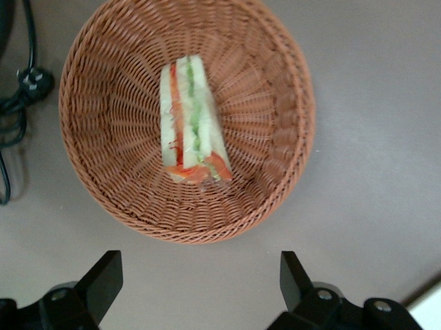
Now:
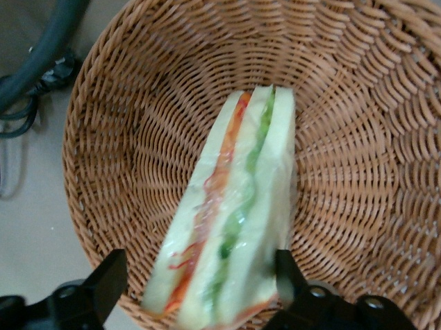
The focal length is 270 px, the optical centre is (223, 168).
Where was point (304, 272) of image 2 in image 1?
[240, 168]
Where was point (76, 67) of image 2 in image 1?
[52, 79]
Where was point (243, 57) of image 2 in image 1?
[165, 44]
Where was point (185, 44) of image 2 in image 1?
[126, 44]
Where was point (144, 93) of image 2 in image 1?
[107, 84]
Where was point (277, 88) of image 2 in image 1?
[190, 56]
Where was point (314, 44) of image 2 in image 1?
[203, 27]
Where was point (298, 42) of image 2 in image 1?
[194, 27]
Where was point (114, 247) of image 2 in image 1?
[115, 192]
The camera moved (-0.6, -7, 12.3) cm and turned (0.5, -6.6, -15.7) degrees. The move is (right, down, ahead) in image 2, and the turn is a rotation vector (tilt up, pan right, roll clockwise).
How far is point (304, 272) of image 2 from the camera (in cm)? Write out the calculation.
Same point in image 1: (240, 168)
Lens distortion: small
With the camera's turn undone = (240, 168) rotated by (-0.5, 6.6, 15.7) degrees = (270, 179)
Shift in y = 179 - 272 = -93 px
Pixels from centre = 179 - 168 = 11 px
Depth = (focal length × move down - pixels from centre × move ahead) / shift = (270 × (-7) - 11 × 12.3) / (-93) = (-1890 - 135.3) / (-93) = -2025.3 / (-93) = 21.8 cm
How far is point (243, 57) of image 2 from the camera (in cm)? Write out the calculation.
Same point in image 1: (165, 44)
Lens distortion: small
With the camera's turn undone = (165, 44) rotated by (-0.5, 6.6, 15.7) degrees = (231, 41)
Shift in y = 41 - 57 = -16 px
Pixels from centre = 41 - 168 = -127 px
Depth = (focal length × move down - pixels from centre × move ahead) / shift = (270 × (-7) - (-127) × 12.3) / (-16) = (-1890 - (-1562.1)) / (-16) = -327.9 / (-16) = 20.5 cm
